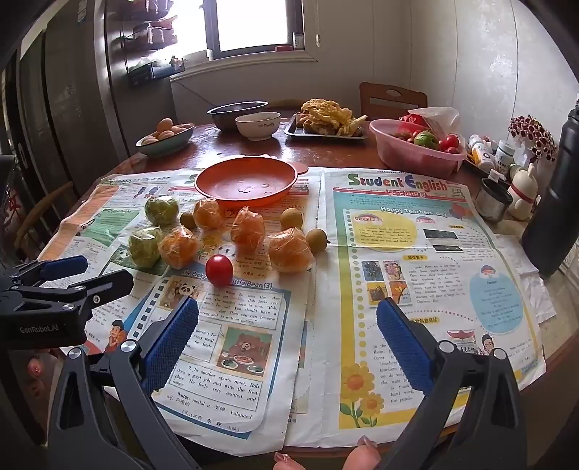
<question>The surface at x=400, y=256 — depth?
A. 466 mm
B. 993 mm
C. 219 mm
D. 103 mm</question>
<answer>C</answer>
<question>Which is more close to camera, the surface at x=198, y=360 or the surface at x=256, y=113?
A. the surface at x=198, y=360
B. the surface at x=256, y=113</question>
<answer>A</answer>
<question>I want to know how far the surface at x=175, y=404 is from the camera.
A. 78 mm
B. 117 mm</question>
<answer>B</answer>
<question>State how much farther from the camera the surface at x=459, y=291 is than the surface at x=399, y=339.
A. 137 mm
B. 97 mm</question>
<answer>B</answer>
<question>How far from the camera would you say the surface at x=304, y=363 is?
A. 148 mm
B. 55 mm
C. 90 mm
D. 243 mm</question>
<answer>A</answer>
<question>Checking: how far is the surface at x=399, y=339 from the surface at x=459, y=291?
A. 334 mm
B. 165 mm</question>
<answer>B</answer>
